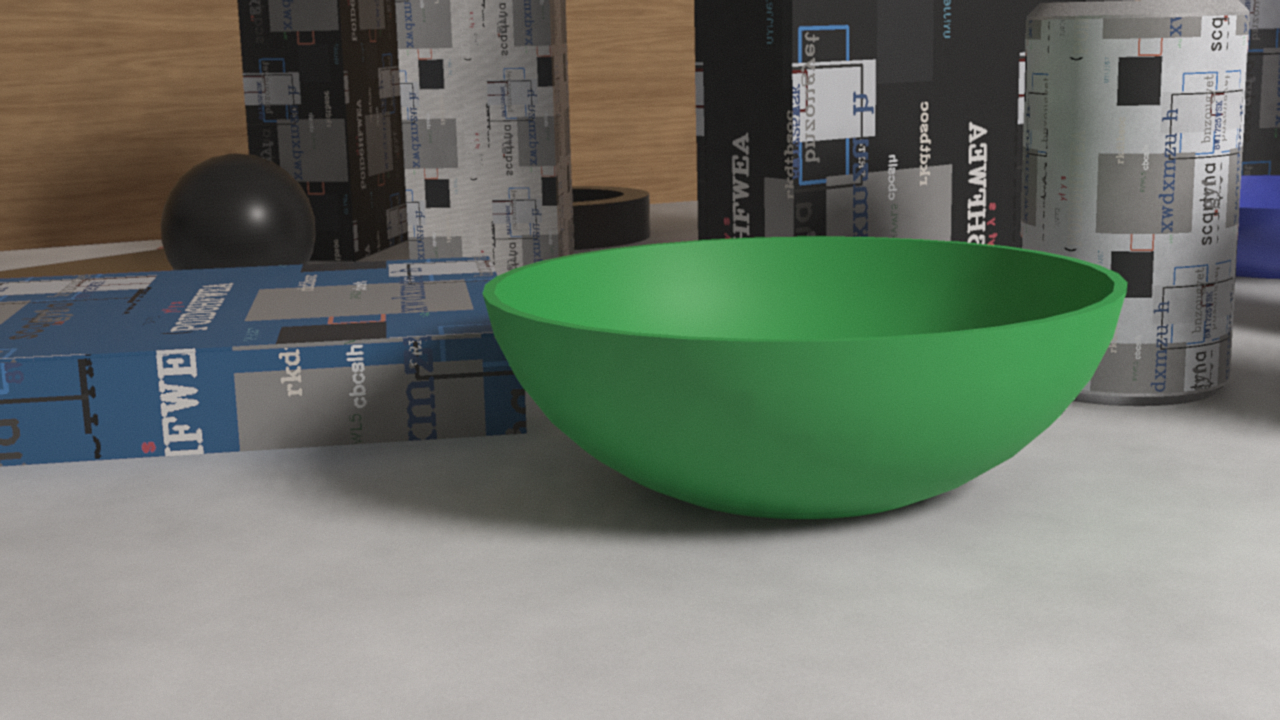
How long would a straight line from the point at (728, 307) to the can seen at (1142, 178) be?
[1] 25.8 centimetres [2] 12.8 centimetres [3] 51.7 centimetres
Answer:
[2] 12.8 centimetres
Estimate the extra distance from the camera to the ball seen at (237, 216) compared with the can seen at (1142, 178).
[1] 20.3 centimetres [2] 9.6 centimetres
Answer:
[1] 20.3 centimetres
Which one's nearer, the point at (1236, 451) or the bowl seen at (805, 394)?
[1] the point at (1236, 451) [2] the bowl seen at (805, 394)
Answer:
[2] the bowl seen at (805, 394)
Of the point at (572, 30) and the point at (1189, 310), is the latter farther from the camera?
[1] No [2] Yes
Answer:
[1] No
